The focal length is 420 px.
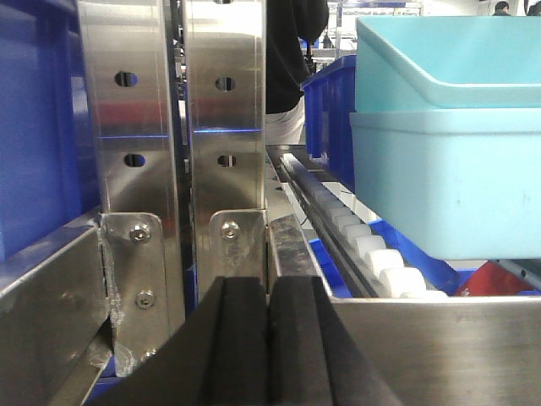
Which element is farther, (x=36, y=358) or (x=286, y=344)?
(x=36, y=358)

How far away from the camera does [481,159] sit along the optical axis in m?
0.27

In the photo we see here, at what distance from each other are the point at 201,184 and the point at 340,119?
271 mm

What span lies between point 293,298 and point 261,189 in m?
0.19

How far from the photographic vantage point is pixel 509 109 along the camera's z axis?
26.1 cm

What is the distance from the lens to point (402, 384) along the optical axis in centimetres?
18.3

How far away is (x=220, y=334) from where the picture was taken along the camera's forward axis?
8.8cm

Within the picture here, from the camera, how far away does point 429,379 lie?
0.18m

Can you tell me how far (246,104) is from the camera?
258 millimetres

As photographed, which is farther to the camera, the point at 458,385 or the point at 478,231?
the point at 478,231

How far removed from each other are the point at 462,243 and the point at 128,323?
227 millimetres

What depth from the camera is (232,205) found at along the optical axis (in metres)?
0.28

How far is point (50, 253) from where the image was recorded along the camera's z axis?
0.776 feet

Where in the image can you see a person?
[292,51]

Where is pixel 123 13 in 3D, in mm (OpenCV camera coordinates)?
(-73, -91, 223)

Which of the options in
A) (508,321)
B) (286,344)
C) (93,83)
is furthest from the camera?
(93,83)

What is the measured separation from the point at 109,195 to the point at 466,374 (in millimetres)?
213

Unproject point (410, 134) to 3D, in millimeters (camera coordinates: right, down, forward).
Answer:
(102, -34, 286)
